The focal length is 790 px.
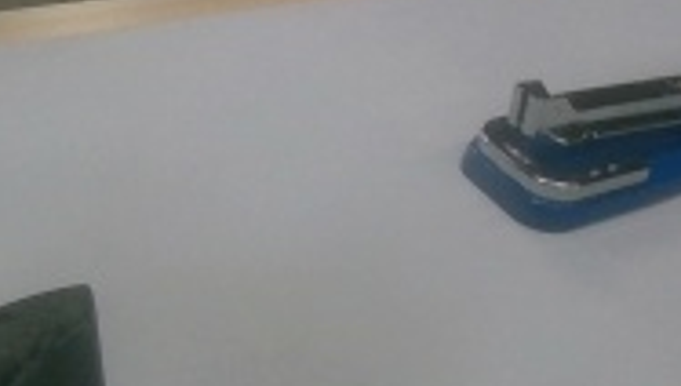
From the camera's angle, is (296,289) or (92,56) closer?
(296,289)

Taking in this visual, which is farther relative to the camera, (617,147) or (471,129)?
(471,129)

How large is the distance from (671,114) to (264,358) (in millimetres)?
185

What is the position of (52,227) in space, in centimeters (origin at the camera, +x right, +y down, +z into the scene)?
(-9.4, 1.2, 26.6)

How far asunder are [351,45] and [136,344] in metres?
0.218

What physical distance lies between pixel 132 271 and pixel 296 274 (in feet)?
0.167

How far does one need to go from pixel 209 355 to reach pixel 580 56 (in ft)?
0.867

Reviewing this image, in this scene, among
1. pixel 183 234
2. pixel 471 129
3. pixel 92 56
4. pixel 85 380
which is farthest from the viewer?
pixel 92 56

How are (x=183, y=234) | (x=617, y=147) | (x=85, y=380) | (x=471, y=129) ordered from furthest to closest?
(x=471, y=129) → (x=617, y=147) → (x=183, y=234) → (x=85, y=380)

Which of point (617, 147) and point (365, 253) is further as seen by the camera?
point (617, 147)

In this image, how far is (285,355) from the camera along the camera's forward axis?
220 mm

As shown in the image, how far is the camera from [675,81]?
307mm

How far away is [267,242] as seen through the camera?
10.35 inches

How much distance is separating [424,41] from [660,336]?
0.219 metres

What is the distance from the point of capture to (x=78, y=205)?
0.906 feet

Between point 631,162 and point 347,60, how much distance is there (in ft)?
0.494

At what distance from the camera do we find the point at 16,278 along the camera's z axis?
24.4 cm

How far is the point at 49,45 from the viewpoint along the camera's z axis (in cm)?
38.0

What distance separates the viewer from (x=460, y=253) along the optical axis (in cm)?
26.1

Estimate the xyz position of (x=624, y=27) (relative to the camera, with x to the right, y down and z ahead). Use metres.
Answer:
(0.156, -0.090, 0.435)

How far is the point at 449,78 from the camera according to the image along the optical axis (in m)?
0.371

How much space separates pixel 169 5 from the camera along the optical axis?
19.54 inches

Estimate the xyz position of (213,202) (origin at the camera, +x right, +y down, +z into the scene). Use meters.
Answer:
(-0.044, 0.004, 0.282)
